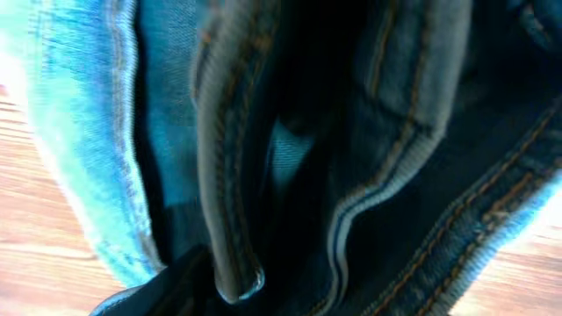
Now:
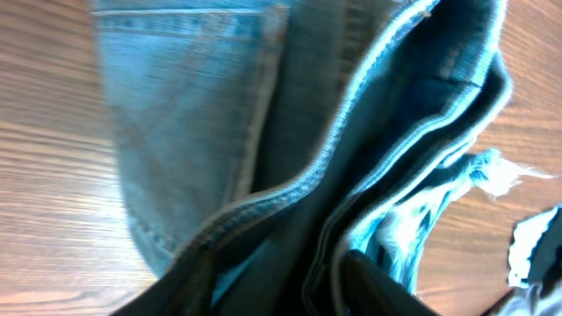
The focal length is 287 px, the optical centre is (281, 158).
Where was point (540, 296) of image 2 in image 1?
out of view
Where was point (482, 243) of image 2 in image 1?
out of view
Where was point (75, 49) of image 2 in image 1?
out of view
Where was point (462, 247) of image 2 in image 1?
out of view
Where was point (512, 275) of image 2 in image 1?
out of view
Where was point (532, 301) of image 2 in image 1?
out of view
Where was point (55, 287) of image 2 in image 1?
[72, 245]
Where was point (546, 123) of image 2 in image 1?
out of view
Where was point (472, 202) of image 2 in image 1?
out of view
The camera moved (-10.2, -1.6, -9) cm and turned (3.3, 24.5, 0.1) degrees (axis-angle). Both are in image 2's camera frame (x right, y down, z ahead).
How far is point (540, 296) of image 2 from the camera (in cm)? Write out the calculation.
In image 1: out of view, so can't triangulate
Depth by eye ≈ 49.0 cm
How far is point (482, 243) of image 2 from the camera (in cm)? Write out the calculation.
In image 1: out of view, so can't triangulate
Depth by eye ≈ 41.2 cm
